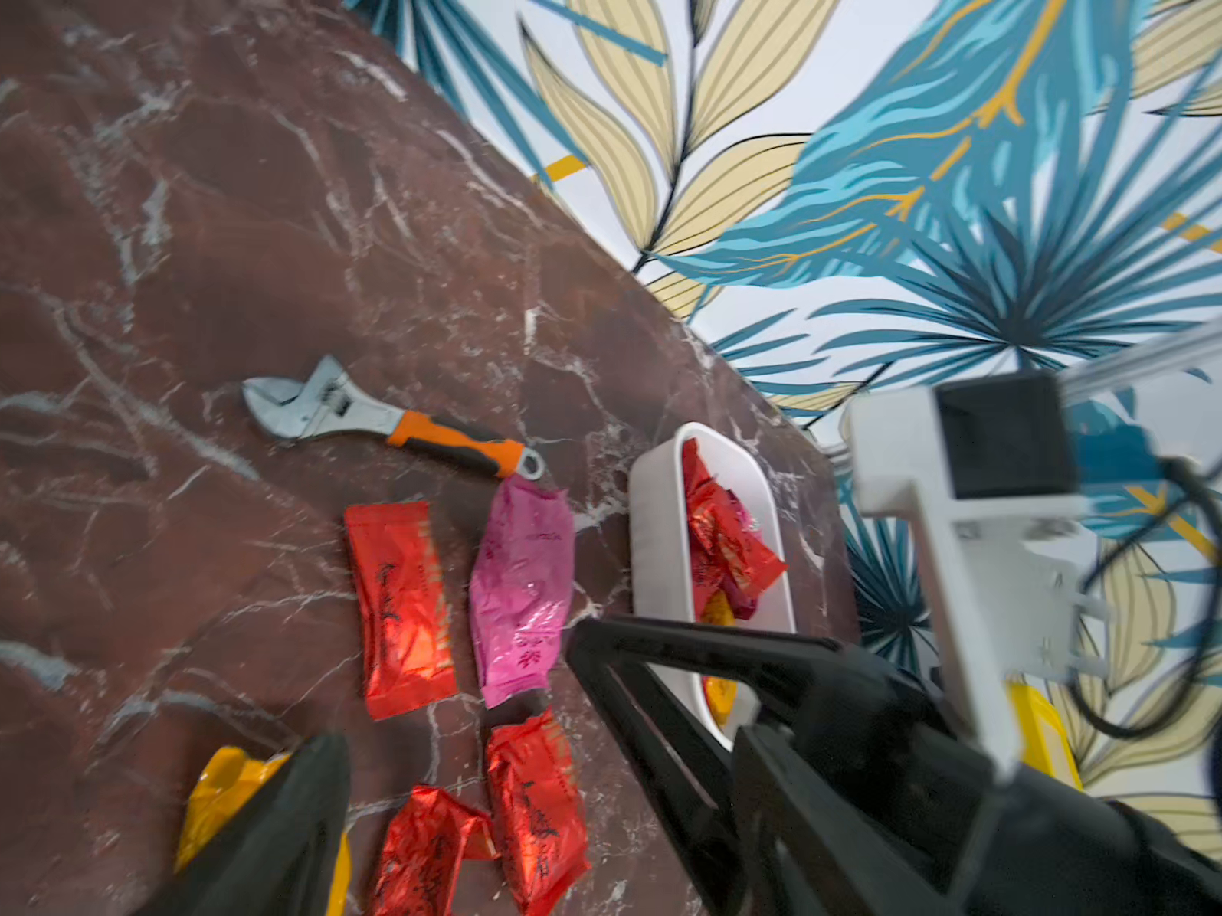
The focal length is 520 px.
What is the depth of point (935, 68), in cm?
43.7
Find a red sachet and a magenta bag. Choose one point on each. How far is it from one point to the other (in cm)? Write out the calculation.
Red sachet: pixel (394, 557), depth: about 29.6 cm
Magenta bag: pixel (527, 550), depth: about 32.4 cm
Offset in the image plane: about 7.6 cm
Depth offset = 32.4 - 29.6 = 2.8 cm
Straight-line distance = sqrt(offset in the image plane^2 + depth offset^2) = sqrt(7.6^2 + 2.8^2) = 8.1 cm
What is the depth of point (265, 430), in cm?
27.2
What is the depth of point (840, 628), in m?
0.697
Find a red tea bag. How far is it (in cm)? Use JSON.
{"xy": [440, 834], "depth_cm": 24.8}
